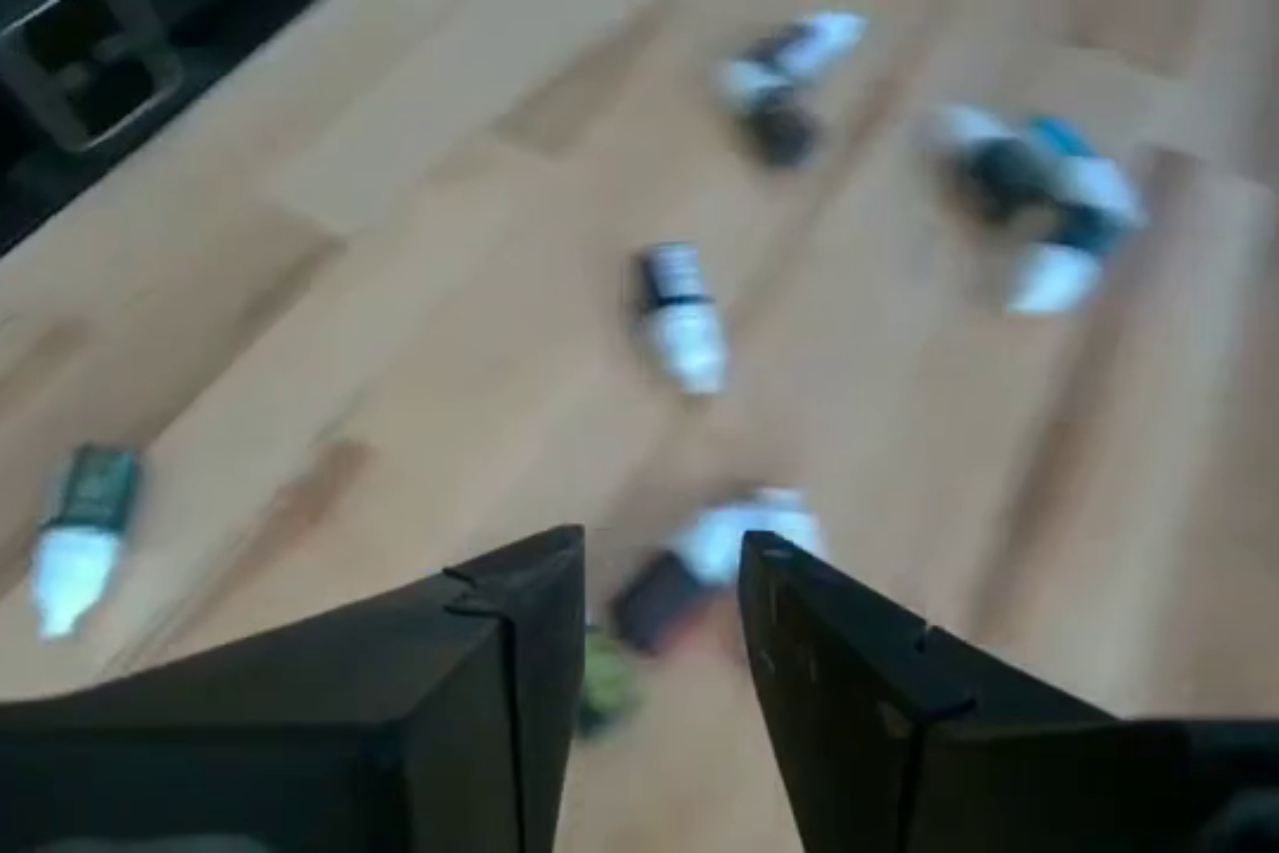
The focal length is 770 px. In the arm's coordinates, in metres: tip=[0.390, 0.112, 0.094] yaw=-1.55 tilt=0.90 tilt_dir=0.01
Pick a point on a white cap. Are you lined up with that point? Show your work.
White cap: at (76, 555)
Spot straight below the gripper: (637, 698)
Offset right in the image ≈ -0.140 m
Offset up in the image ≈ 0.029 m
Image right, in the arm's axes = (cos(yaw), sin(yaw)) = (cos(-1.55), sin(-1.55)) = (0.021, -1.000)
Image up, in the arm's axes = (-sin(yaw), cos(yaw)) = (1.000, 0.021)
Move = offset right · image right + offset up · image up = -0.140 · (0.021, -1.000) + 0.029 · (1.000, 0.021) = (0.026, 0.141) m
Goal = tip + move = (0.390, 0.112) + (0.026, 0.141) = (0.416, 0.253) m
Distance to move = √(0.026² + 0.141²) = 0.143 m
Lined up (within 0.02 m)? 0.143 ≥ 0.02, so no
